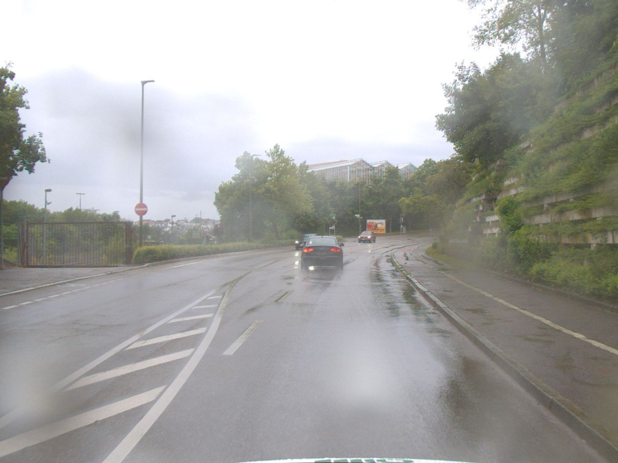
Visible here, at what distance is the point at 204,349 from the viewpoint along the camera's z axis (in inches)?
306

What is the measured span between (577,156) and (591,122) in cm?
99

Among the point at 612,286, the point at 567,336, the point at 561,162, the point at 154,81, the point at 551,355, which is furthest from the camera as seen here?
the point at 154,81

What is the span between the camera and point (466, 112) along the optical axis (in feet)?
112

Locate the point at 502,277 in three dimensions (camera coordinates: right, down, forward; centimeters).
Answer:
(581, 132, 1856)

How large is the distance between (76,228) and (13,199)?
31.5 feet

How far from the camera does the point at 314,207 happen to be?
224 feet

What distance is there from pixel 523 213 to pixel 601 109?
4946 mm

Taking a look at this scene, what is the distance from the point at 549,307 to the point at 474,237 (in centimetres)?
2167

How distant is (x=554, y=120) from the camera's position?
22050 millimetres

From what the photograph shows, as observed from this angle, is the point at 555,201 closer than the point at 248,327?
No

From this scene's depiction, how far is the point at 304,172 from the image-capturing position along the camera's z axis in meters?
77.3

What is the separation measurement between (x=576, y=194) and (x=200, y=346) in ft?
39.0

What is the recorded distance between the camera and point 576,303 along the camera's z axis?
437 inches

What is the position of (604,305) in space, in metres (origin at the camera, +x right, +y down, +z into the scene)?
(5.28, 1.26, 10.98)

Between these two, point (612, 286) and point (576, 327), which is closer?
point (576, 327)

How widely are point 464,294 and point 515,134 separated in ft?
67.8

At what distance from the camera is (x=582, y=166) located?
15029 mm

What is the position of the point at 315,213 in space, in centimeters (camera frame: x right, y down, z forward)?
(80, -211, 7577)

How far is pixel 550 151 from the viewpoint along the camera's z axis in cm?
2100

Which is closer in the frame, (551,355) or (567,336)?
(551,355)

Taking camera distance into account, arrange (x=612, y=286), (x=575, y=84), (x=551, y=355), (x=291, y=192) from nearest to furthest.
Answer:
(x=551, y=355) → (x=612, y=286) → (x=575, y=84) → (x=291, y=192)

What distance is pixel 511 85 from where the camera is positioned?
29.4m
